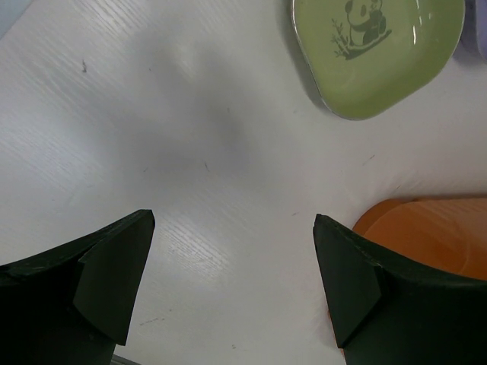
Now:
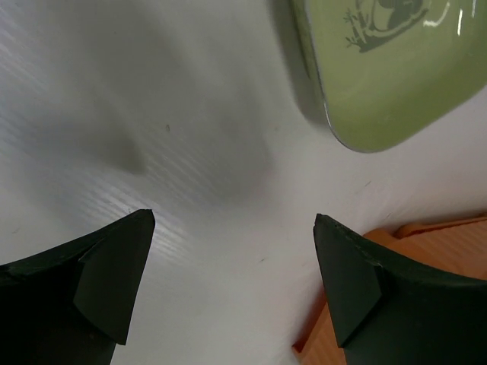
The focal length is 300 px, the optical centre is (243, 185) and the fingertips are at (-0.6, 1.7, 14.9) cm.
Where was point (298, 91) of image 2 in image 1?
[307, 86]
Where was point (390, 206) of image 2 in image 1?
[398, 179]
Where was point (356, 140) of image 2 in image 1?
[349, 112]
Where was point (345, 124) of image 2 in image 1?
[340, 104]
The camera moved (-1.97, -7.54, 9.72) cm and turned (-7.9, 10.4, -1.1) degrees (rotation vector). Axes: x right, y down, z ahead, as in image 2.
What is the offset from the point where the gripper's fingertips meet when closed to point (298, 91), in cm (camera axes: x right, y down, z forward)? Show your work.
Same point in image 1: (307, 86)
Lens distortion: small
With the camera's turn undone = (307, 86) rotated by (7.9, -10.4, 1.1) degrees = (256, 41)
Parallax in y = 41 - 91 = -50 px
Pixels from centre = 41 - 185 = -144 px
Depth = (focal length * move down - pixels from centre * move ahead) / parallax = (300 * (-7.54) - (-144) * 9.72) / (-50) = (-2262 - (-1399.68)) / (-50) = -862.32 / (-50) = 17.2 cm
Right of the camera = (x - centre x) * depth / focal length = (298 - 243) * 17.2 / 300 = 3.2 cm
Down from the camera = (y - centre y) * depth / focal length = (91 - 185) * 17.2 / 300 = -5.4 cm
Offset = (right, down, depth) - fingertips = (3.2, -5.4, 17.2) - (-0.6, 1.7, 14.9) = (3.8, -7.1, 2.3) cm
Is that point where the fingertips would close? no
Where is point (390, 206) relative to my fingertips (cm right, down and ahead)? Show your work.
Same point in image 1: (398, 179)
Lens distortion: small
With the camera's turn undone = (398, 179) rotated by (7.9, -10.4, 1.1) degrees = (336, 141)
Parallax in y = 141 - 206 = -65 px
Pixels from centre = 141 - 185 = -44 px
Depth = (focal length * move down - pixels from centre * move ahead) / parallax = (300 * (-7.54) - (-44) * 9.72) / (-65) = (-2262 - (-427.68)) / (-65) = -1834.32 / (-65) = 28.2 cm
Right of the camera ~ 14.0 cm
Down from the camera ~ 2.0 cm
Offset = (right, down, depth) - fingertips = (14.0, 2.0, 28.2) - (-0.6, 1.7, 14.9) = (14.6, 0.3, 13.3) cm
Is that point where the fingertips would close? no
